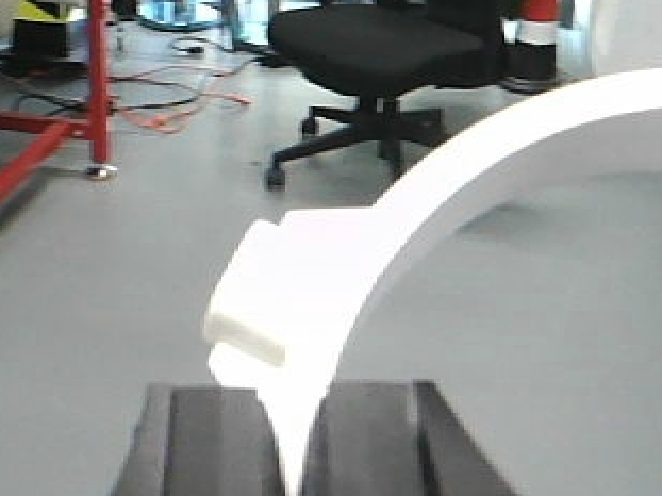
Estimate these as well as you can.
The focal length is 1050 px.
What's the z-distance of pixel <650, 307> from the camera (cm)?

~226.2 centimetres

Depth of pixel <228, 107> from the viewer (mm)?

~3149 millimetres

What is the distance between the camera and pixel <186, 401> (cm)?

~10.3 centimetres

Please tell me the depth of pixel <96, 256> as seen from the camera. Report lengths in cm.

~231.4 centimetres

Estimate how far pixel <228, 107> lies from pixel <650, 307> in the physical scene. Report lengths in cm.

~142.7 centimetres

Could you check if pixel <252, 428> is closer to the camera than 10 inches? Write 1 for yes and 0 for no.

1

